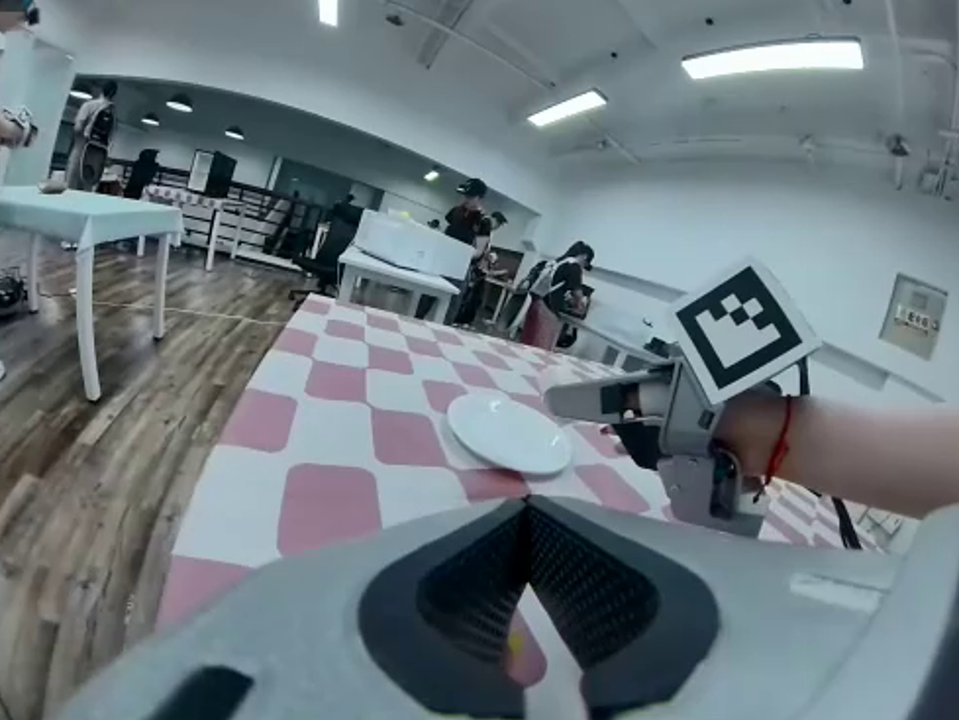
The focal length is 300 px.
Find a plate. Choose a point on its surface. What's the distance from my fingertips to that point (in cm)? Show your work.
Where the fingertips would meet: at (534, 494), depth ≈ 11.0 cm
Plate: at (504, 434), depth ≈ 33.6 cm
Forward = object depth - fingertip depth = 33.6 - 11.0 = 22.6 cm
Right of the fingertips ≈ -1.9 cm
Down from the fingertips ≈ 3.5 cm
Straight-line distance = √(forward² + right² + down²) = √(22.6² + (-1.9)² + 3.5²) = 22.9 cm
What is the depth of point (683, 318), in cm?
16.0
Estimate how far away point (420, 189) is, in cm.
482.2
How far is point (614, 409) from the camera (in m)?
0.200
